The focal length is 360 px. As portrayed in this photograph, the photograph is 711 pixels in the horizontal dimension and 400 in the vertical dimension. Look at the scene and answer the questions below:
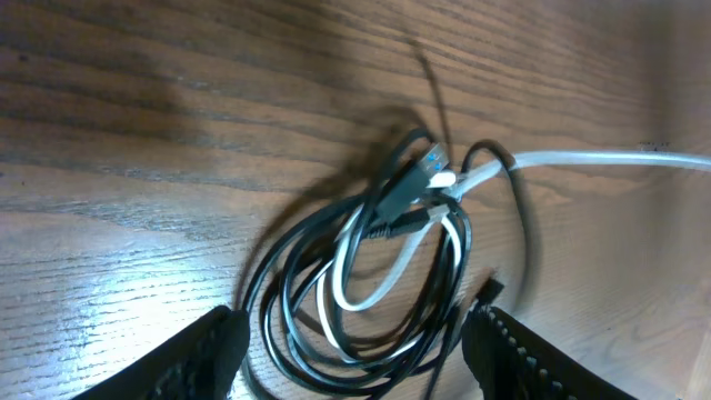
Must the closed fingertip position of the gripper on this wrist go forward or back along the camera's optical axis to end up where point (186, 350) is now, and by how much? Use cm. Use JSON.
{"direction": "back", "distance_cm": 2.6}

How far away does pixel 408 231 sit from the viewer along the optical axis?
0.643 ft

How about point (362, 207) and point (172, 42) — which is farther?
point (362, 207)

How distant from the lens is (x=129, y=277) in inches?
5.18

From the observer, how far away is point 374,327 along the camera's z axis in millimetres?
207

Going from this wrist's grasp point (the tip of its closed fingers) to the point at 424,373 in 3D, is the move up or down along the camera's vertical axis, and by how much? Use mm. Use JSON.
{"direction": "down", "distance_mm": 84}

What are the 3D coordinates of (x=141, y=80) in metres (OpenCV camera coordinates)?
(-0.072, -0.040, 0.119)

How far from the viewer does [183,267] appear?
14.1 cm

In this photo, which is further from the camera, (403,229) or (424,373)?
(424,373)

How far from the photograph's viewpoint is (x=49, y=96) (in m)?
0.108

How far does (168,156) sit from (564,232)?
30.1 cm

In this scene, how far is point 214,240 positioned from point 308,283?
4.9cm

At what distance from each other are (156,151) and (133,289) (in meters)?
0.052

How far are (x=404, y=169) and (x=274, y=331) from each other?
10.1 cm

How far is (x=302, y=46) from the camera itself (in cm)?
14.5

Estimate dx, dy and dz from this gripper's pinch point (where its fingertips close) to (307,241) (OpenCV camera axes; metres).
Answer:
(-0.023, -0.015, 0.073)

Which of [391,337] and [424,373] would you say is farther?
[424,373]

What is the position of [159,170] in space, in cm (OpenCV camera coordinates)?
(-7.1, -1.1, 12.9)

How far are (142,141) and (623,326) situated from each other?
542 millimetres

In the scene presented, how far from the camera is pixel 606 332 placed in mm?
414

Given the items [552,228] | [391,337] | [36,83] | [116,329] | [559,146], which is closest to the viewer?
[36,83]

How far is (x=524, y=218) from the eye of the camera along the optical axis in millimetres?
263

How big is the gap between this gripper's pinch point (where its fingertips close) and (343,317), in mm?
102

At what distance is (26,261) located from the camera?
0.115m

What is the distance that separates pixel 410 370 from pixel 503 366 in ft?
0.534

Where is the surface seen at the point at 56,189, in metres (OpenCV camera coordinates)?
(-0.097, -0.004, 0.114)

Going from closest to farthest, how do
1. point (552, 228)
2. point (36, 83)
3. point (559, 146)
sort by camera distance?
1. point (36, 83)
2. point (559, 146)
3. point (552, 228)
